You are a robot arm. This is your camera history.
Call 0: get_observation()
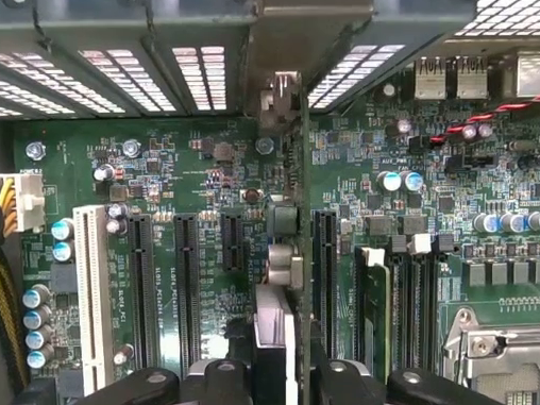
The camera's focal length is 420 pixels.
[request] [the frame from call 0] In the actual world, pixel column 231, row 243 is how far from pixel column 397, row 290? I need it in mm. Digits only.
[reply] 79
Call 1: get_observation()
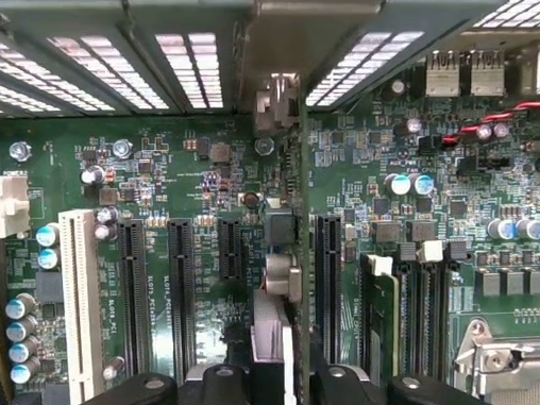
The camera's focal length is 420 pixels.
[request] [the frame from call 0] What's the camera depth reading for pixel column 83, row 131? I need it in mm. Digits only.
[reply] 179
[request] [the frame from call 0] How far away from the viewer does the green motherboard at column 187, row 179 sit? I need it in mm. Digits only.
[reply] 185
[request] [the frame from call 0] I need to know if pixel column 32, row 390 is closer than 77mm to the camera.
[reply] no
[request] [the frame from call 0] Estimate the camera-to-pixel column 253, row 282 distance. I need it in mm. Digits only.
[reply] 190
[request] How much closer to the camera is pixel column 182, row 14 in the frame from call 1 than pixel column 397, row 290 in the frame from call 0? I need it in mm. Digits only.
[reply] 123
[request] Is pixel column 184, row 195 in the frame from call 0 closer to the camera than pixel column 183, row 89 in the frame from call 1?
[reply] no
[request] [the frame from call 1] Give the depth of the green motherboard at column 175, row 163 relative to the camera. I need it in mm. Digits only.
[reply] 172
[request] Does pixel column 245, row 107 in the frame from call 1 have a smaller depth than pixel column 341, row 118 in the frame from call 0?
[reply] yes
